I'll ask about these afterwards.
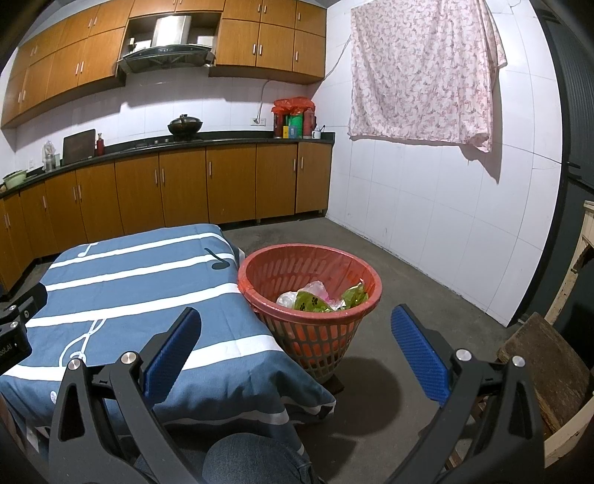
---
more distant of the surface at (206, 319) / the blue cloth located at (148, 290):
blue cloth located at (148, 290)
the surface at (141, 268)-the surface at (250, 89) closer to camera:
surface at (141, 268)
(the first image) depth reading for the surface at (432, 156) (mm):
1158
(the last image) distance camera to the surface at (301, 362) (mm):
399
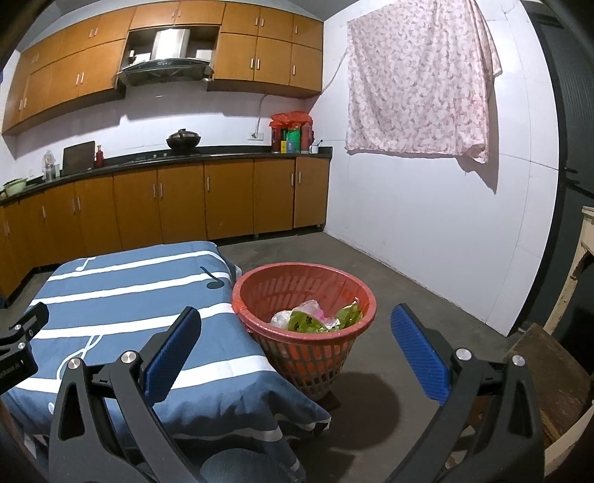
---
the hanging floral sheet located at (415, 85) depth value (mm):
1078
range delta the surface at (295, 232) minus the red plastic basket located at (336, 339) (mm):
1963
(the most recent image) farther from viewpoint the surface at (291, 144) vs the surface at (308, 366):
surface at (291, 144)
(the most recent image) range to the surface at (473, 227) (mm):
993
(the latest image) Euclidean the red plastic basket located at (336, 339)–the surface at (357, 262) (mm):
1450
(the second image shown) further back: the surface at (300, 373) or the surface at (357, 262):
surface at (357, 262)
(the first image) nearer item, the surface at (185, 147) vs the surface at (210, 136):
surface at (185, 147)
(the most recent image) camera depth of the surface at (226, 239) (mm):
1971
